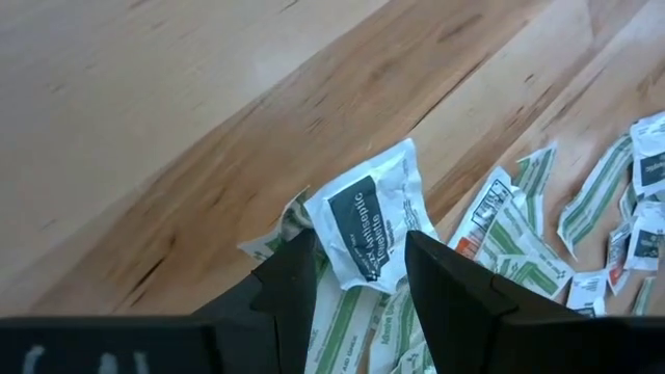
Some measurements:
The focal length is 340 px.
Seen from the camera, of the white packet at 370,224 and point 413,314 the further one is point 413,314.
